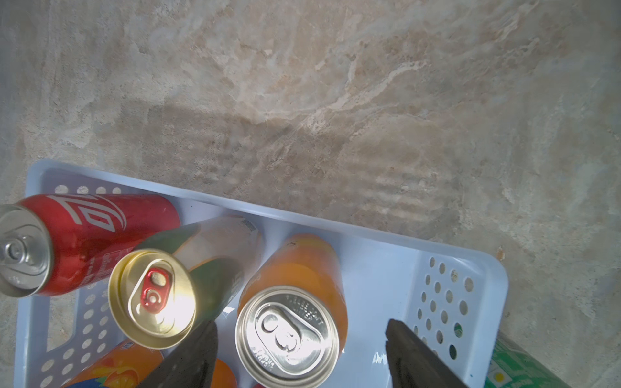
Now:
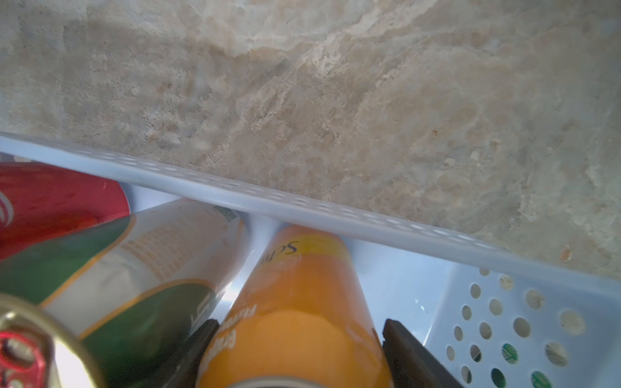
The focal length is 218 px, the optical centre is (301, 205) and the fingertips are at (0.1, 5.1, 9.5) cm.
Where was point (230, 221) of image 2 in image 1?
[252, 231]
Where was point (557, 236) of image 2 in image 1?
[490, 240]
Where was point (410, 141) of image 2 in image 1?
[376, 174]
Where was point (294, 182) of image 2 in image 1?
[296, 205]
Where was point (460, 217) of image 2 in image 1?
[417, 227]
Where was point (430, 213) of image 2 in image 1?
[395, 225]
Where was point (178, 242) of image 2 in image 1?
[224, 237]
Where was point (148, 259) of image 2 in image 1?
[212, 242]
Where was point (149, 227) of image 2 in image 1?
[209, 228]
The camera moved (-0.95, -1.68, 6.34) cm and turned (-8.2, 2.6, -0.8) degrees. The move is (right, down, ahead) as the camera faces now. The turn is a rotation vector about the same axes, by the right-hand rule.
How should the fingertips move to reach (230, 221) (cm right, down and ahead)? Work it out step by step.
In image 1: (252, 231)
Lens distortion: small
With the camera's turn undone = (252, 231) rotated by (8.2, -2.6, 0.8) degrees = (242, 199)
Disparity in y = 199 − 221 = -22 px
Pixels from centre = 199 − 205 = -6 px
Depth = (focal length × move down − pixels from centre × move ahead) ÷ disparity = (218 × (-1.68) − (-6) × 6.34) ÷ (-22) = (-366.24 − (-38.04)) ÷ (-22) = -328.2 ÷ (-22) = 14.9 cm
Right of the camera = (x − centre x) × depth ÷ focal length = (230 − 301) × 14.9 ÷ 218 = -4.9 cm
Down from the camera = (y − centre y) × depth ÷ focal length = (221 − 205) × 14.9 ÷ 218 = 1.1 cm
From the fingertips = (right, down, depth) − fingertips = (-4.9, 1.1, 14.9) − (0.1, 5.1, 9.5) = (-5.0, -4.0, 5.4) cm
Between the fingers? no
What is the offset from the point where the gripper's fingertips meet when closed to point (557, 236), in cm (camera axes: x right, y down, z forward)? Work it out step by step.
In image 1: (490, 240)
Lens distortion: small
With the camera's turn undone = (490, 240) rotated by (8.2, -2.6, 0.8) degrees = (471, 210)
Disparity in x = 471 − 557 = -86 px
Pixels from centre = 471 − 301 = 170 px
Depth = (focal length × move right − pixels from centre × move ahead) ÷ disparity = (218 × (-0.95) − 170 × 6.34) ÷ (-86) = (-207.1 − 1077.8) ÷ (-86) = -1284.9 ÷ (-86) = 14.9 cm
Right of the camera ≈ 17.6 cm
Down from the camera ≈ 1.9 cm
From the fingertips = (right, down, depth) − fingertips = (17.6, 1.9, 14.9) − (0.1, 5.1, 9.5) = (17.5, -3.2, 5.4) cm
Between the fingers? no
